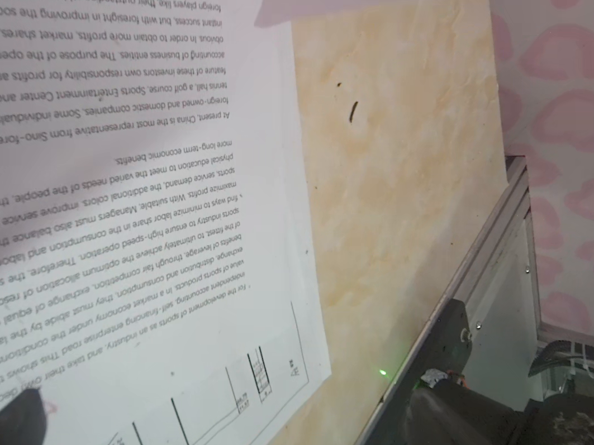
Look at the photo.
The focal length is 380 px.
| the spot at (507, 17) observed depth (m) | 0.443 |
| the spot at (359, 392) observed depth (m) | 0.303 |
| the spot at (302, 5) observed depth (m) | 0.204 |
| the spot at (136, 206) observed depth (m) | 0.148 |
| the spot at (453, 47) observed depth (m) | 0.345 |
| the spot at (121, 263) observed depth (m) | 0.147 |
